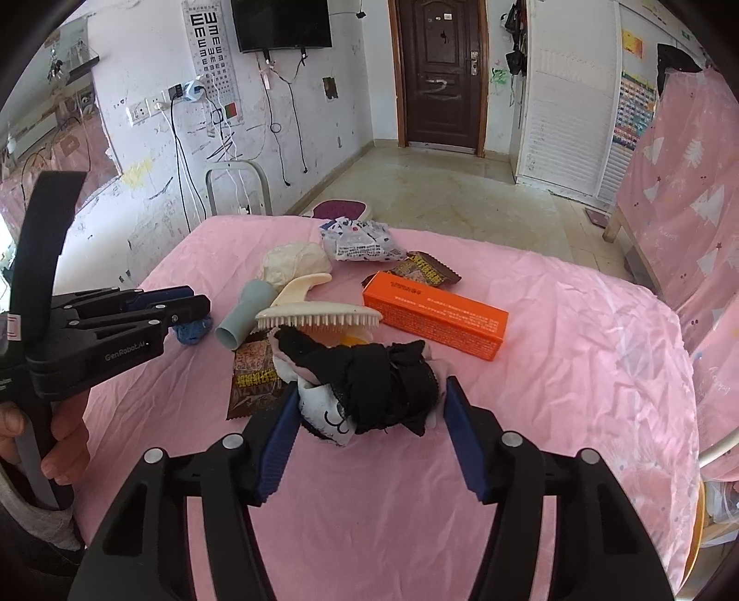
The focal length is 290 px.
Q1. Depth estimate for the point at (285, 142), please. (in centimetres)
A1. 143.3 cm

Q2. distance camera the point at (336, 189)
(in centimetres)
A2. 199.2 cm

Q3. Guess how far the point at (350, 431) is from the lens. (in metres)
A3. 0.107 m

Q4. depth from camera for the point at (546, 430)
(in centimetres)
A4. 12.8 cm

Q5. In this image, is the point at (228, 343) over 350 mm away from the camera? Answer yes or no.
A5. no

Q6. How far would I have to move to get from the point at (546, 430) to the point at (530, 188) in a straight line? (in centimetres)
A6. 243.8 cm

